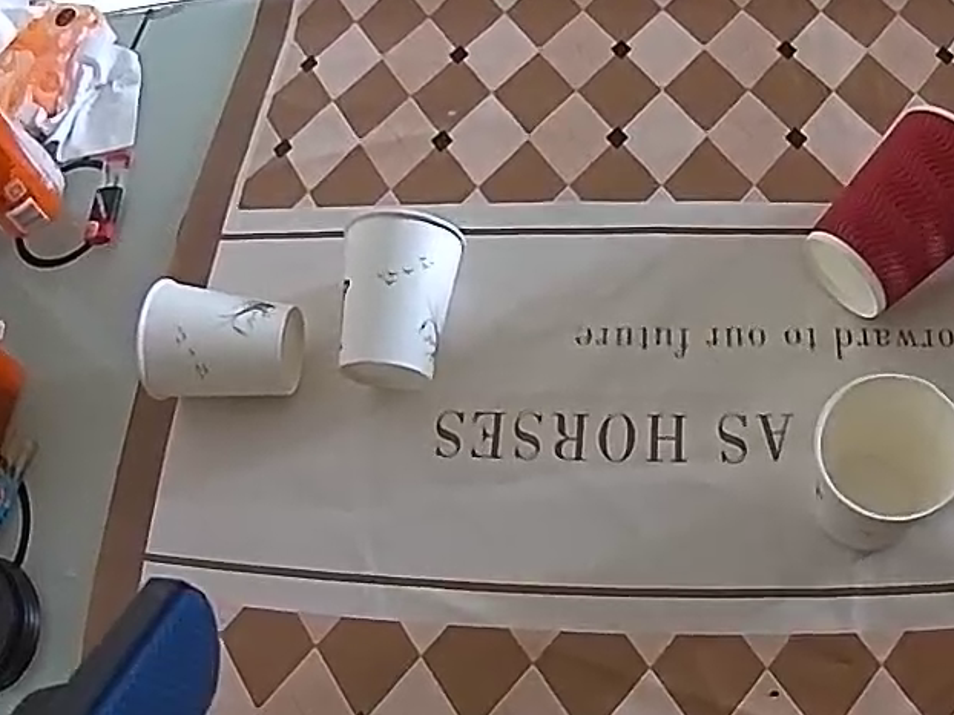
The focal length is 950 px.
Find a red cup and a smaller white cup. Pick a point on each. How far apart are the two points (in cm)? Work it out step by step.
Red cup: at (928, 187), depth ≈ 51.6 cm
Smaller white cup: at (204, 345), depth ≈ 51.8 cm
Gap in the image plane ≈ 42.9 cm
Depth gap = 51.8 − 51.6 = 0.2 cm
Total distance = √(gap in the image plane² + depth gap²) = √(42.9² + 0.2²) = 42.9 cm
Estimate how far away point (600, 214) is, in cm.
61.2
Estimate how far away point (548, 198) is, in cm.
62.2
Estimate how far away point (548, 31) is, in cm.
70.0
